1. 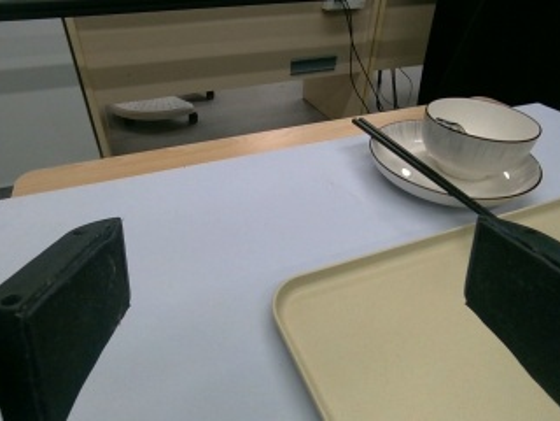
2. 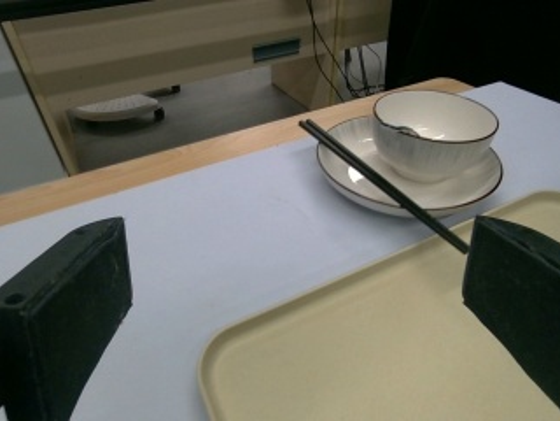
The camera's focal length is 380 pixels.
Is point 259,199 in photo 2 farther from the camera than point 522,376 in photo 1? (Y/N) Y
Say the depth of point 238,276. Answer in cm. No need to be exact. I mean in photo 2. 31
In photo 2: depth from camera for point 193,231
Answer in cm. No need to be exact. 36
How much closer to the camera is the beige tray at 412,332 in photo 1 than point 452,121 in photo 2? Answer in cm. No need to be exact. 13
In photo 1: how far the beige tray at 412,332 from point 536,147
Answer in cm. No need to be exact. 39
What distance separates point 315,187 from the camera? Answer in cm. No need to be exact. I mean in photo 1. 43
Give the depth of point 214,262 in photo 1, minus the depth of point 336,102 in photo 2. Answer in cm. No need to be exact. -141
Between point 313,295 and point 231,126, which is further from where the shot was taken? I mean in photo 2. point 231,126
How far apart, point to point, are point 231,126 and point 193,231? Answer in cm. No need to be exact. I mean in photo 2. 145
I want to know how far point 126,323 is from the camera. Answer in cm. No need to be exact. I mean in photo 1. 27
